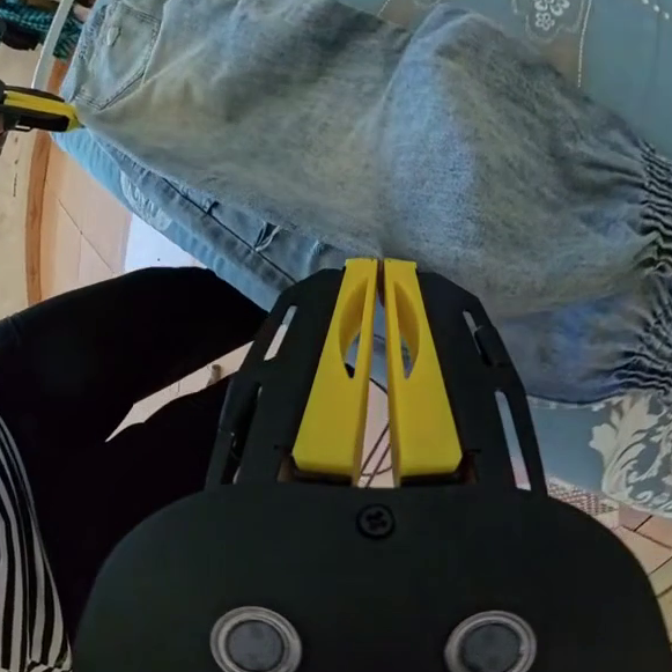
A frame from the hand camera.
range to pixel <243, 518>:
5.3 cm
pixel <598, 416> camera range:
24.2 cm
farther target (pixel <389, 547>, pixel <555, 86>):
pixel <555, 86>
